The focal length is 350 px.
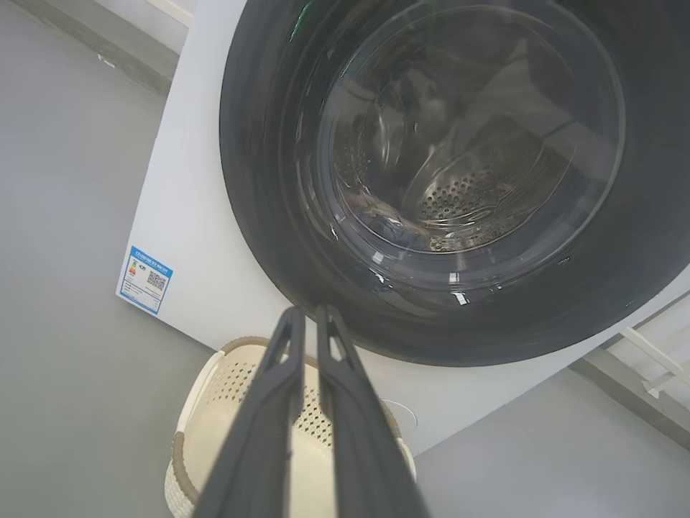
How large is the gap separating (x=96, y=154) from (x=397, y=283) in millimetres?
765

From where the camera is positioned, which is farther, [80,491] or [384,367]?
[384,367]

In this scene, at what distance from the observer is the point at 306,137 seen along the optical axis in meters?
0.35

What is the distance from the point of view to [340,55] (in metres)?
0.31

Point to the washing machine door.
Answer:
[263, 216]

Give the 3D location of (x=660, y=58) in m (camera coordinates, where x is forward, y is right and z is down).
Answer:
(0.264, 0.242, -0.153)

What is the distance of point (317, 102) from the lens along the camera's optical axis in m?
0.34

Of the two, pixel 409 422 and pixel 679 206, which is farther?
pixel 409 422

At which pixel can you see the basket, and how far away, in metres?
(199,402), 0.375 metres

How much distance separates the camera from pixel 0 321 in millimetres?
414

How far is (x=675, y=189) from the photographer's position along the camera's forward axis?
1.014 feet

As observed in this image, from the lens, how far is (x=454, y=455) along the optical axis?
705mm

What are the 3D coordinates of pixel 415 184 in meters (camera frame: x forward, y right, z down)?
(0.400, 0.079, -0.085)

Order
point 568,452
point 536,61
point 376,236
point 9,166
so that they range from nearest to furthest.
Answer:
point 536,61 → point 376,236 → point 9,166 → point 568,452

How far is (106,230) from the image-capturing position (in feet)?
2.02

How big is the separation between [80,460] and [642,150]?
2.135 feet

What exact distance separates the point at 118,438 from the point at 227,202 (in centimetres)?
32.0

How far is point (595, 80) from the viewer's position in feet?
0.97

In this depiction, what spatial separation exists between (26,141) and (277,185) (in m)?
0.69
